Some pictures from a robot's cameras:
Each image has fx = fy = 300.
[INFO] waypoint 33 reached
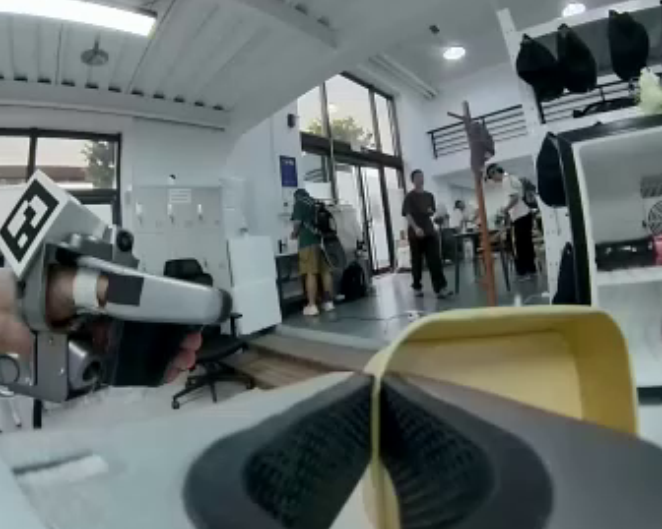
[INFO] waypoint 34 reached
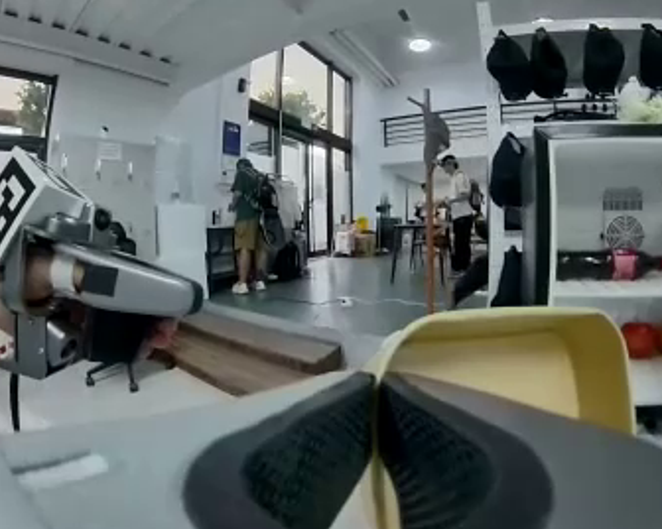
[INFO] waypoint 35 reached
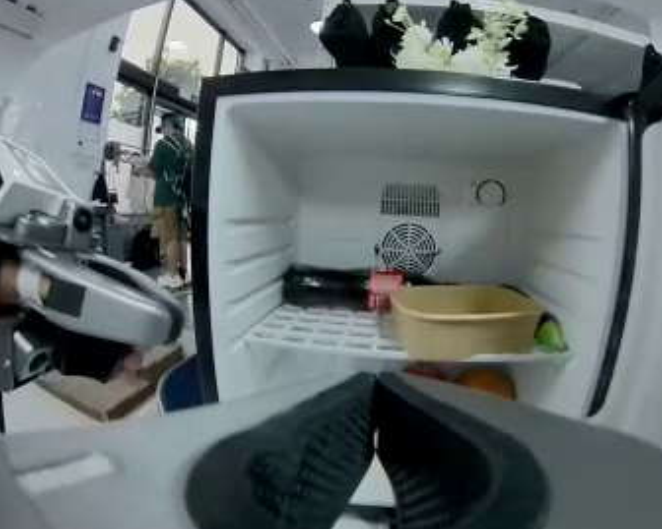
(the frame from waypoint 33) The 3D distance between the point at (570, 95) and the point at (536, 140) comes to 0.26 metres.
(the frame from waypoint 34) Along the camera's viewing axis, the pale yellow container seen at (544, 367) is 0.14 metres out.
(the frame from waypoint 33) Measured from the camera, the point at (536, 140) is 0.88 metres away.
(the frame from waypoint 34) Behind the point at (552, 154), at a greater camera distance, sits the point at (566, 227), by 0.16 metres.
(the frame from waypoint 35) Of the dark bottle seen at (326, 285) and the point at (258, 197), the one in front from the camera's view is the point at (258, 197).
